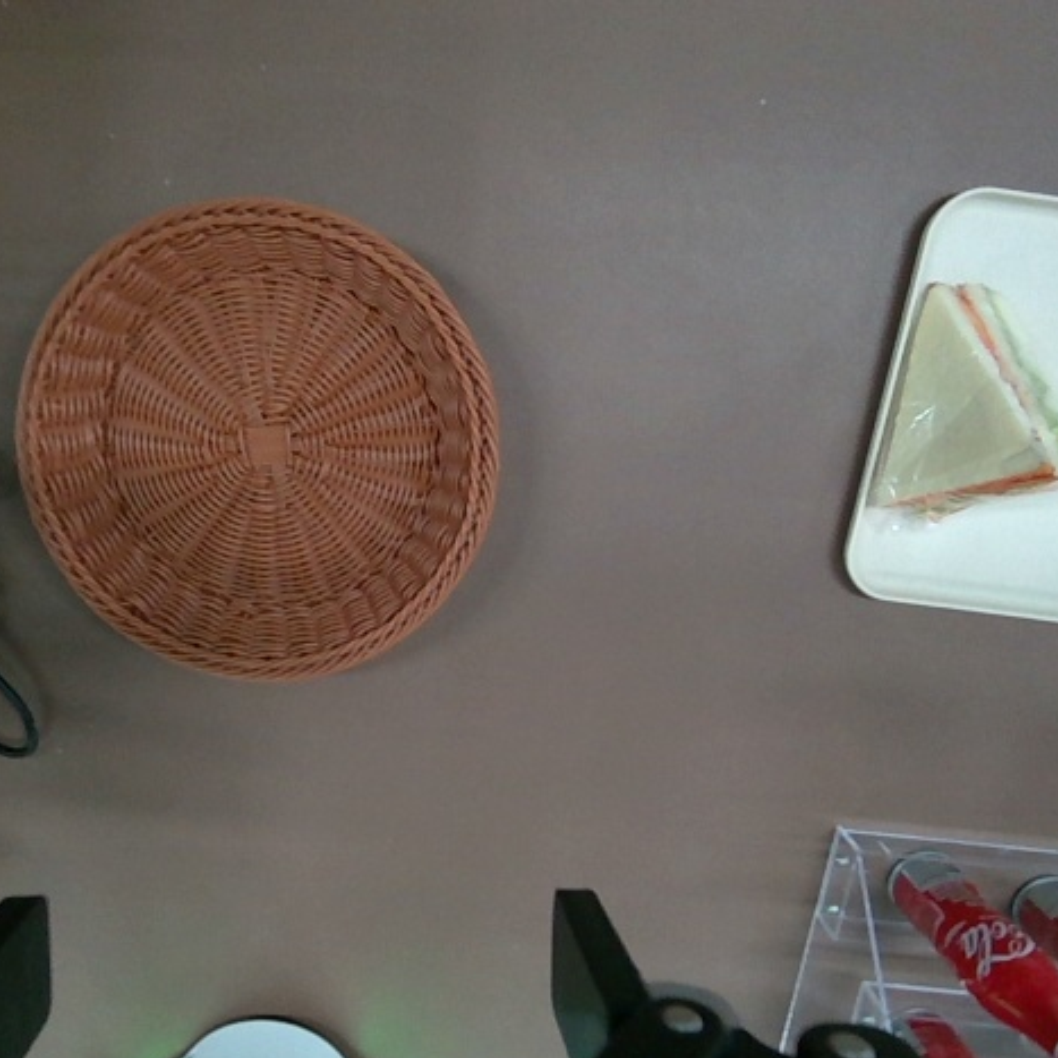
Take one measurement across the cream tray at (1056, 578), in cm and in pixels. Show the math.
Real size ≈ 26.8 cm
Edge pixels: (991, 612), (1044, 197)
Apparent size = √((1044 - 991)² + (612 - 197)²) = 418 px
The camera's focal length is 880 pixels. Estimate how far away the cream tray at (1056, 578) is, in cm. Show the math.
Distance = focal length × real size / apparent size = 880 × 26.8 / 418 = 56.4 cm
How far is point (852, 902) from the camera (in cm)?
64.8
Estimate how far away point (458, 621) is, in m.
0.610
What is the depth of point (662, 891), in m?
0.650
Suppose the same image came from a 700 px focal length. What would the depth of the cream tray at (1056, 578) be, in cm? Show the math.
Distance = focal length × real size / apparent size = 700 × 26.8 / 418 = 44.9 cm
